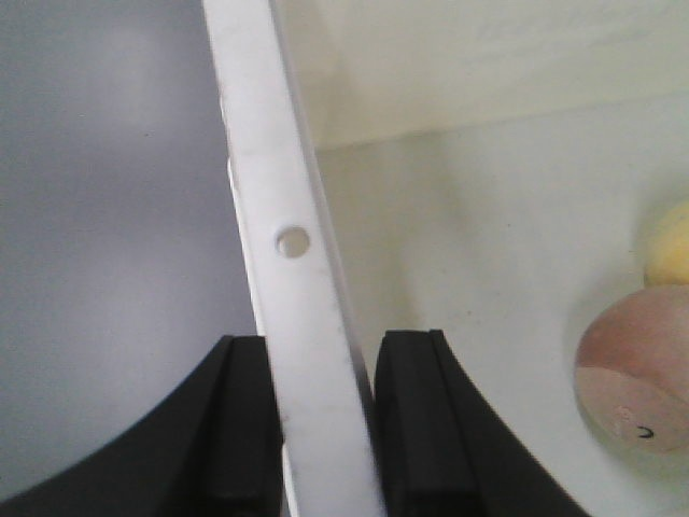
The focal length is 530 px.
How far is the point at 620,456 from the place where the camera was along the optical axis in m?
0.295

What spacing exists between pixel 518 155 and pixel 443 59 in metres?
0.112

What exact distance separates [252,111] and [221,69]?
1.1cm

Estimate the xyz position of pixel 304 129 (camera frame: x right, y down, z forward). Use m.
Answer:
(-0.005, -0.020, 0.103)

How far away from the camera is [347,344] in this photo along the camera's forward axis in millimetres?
91

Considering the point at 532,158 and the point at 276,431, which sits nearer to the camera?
the point at 276,431

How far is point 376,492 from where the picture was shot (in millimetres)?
81

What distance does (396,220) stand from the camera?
337 mm

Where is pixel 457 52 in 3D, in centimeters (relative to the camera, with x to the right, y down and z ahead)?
(6.3, -9.2, 27.0)

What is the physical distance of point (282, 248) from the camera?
0.095m

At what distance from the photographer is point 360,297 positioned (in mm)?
311

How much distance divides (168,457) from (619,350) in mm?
232

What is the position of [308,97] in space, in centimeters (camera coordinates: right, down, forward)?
(-1.2, -7.2, 27.8)

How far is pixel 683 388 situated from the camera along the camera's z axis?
0.713ft

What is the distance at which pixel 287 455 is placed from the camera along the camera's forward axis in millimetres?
84

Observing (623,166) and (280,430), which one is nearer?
(280,430)

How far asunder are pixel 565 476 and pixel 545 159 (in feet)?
0.630

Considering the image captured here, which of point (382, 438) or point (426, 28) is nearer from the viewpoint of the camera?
point (382, 438)

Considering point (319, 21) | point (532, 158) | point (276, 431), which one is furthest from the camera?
point (532, 158)

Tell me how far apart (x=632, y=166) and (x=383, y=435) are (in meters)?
0.335

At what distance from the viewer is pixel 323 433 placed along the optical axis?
8.5 cm

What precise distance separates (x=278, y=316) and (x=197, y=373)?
0.018m

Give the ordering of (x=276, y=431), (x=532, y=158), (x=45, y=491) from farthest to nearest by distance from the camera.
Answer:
(x=532, y=158) > (x=276, y=431) > (x=45, y=491)
